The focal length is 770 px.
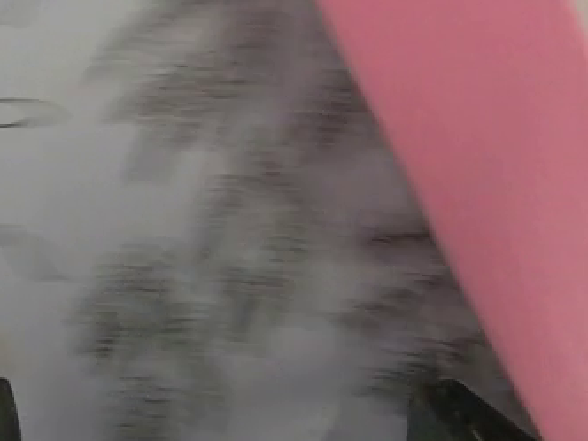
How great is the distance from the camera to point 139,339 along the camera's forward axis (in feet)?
0.327

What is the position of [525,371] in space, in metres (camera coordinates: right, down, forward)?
(0.025, 0.016, 0.089)

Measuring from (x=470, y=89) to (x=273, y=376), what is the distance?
4.3 cm

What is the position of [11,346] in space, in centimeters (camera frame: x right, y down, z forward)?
(-3.8, 1.7, 10.1)

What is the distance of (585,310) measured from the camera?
0.088 meters

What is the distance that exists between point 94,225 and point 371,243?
35mm

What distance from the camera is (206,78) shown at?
0.092m

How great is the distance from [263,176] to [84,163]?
2.3cm

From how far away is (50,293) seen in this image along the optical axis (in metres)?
0.099

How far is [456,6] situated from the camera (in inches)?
3.21

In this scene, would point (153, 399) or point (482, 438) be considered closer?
point (482, 438)

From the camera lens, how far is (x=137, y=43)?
0.091m

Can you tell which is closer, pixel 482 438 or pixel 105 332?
pixel 482 438

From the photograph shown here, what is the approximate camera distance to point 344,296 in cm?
9.8

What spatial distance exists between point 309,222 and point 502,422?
1.21 inches

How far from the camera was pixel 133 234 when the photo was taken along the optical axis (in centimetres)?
9.6

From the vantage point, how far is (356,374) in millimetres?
100

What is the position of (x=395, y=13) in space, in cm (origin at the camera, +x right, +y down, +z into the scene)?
(1.1, -2.2, 8.2)

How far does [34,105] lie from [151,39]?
0.017 m

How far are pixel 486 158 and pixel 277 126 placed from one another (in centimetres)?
2.4
